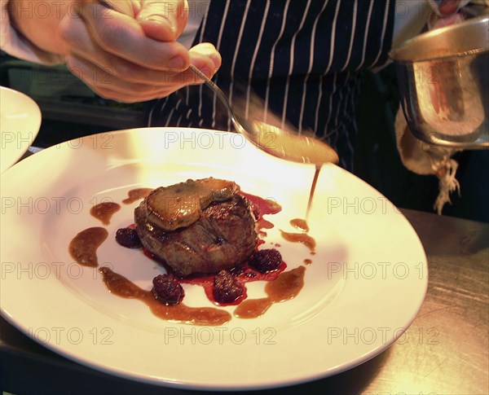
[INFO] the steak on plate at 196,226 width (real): 3.1 inches.
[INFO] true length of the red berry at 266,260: 0.8 inches.
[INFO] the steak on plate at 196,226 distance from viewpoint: 19.9 inches.
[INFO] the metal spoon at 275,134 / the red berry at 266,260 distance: 3.6 inches.
